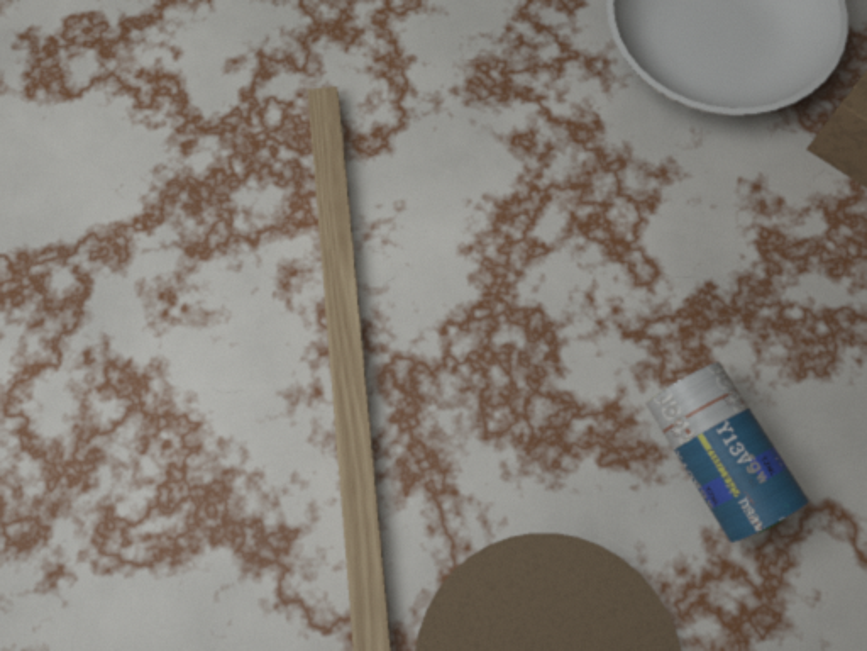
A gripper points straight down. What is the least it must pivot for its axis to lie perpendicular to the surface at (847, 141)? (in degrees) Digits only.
90
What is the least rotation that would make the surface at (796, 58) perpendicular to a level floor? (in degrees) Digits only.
55
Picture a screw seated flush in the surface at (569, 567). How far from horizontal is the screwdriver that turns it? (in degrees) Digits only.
90
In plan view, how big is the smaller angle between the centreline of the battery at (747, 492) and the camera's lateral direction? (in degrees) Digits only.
62
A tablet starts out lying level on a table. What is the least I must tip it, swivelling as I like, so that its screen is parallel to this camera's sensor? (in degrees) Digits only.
18
